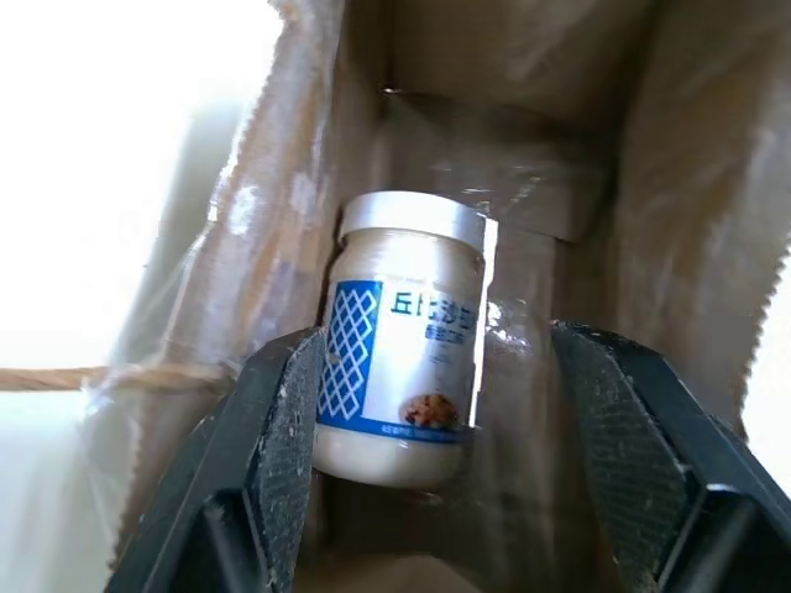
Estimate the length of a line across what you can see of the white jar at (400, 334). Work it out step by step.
Physical span ≈ 7.0 cm
Endpoints: (387, 486), (413, 193)
Span in the image = √((413 - 387)² + (486 - 193)²) = 294 px
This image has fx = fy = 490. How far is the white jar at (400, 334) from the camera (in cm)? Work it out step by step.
Depth = focal length × physical span / span in the image = 490 × 7.0 / 294 = 11.7 cm
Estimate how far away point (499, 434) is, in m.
0.14
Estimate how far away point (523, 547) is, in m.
0.13
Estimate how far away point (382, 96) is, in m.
0.16
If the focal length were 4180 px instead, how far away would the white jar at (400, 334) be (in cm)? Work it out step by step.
Depth = focal length × physical span / span in the image = 4180 × 7.0 / 294 = 99.5 cm
